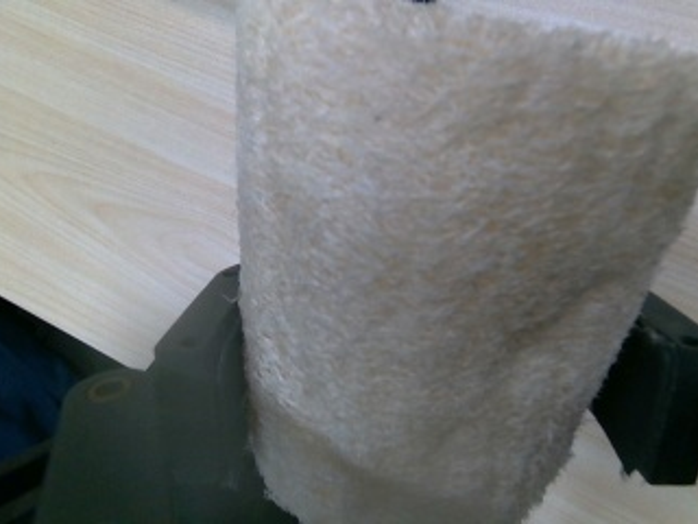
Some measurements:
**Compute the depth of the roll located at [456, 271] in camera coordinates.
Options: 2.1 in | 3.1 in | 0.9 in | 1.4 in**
2.1 in

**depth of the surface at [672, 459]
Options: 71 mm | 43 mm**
71 mm

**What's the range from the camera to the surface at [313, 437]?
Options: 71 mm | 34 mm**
71 mm

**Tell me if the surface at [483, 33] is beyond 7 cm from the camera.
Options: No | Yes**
No

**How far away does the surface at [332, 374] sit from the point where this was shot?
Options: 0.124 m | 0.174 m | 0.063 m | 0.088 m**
0.063 m

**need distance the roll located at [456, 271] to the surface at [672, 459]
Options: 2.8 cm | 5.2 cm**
5.2 cm

